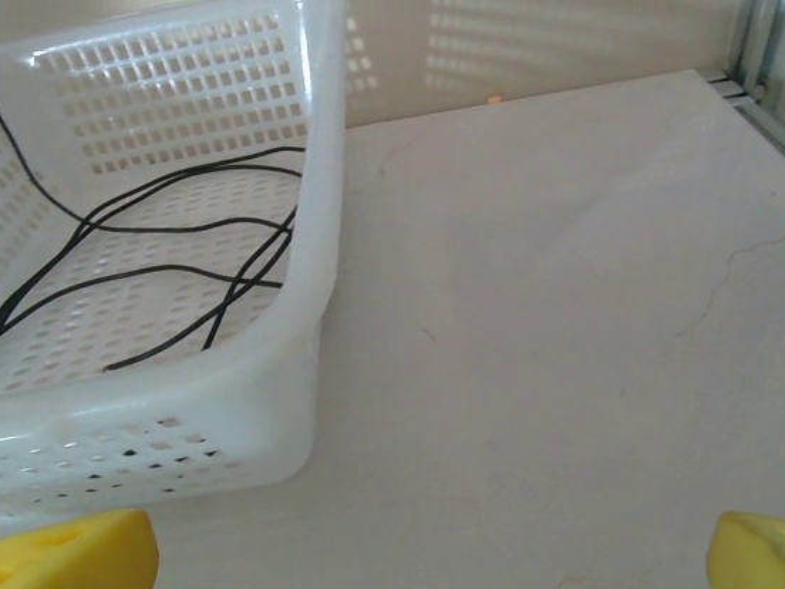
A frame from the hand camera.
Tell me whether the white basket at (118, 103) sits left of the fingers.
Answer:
Yes.
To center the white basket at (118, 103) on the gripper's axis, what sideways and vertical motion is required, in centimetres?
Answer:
It's 22.0 cm left and 4.7 cm up in the gripper's frame.
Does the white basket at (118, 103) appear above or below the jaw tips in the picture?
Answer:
The white basket at (118, 103) appears above the jaw tips in the picture.
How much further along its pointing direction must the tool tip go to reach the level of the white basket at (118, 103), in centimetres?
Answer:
I'd say 35.2 cm.
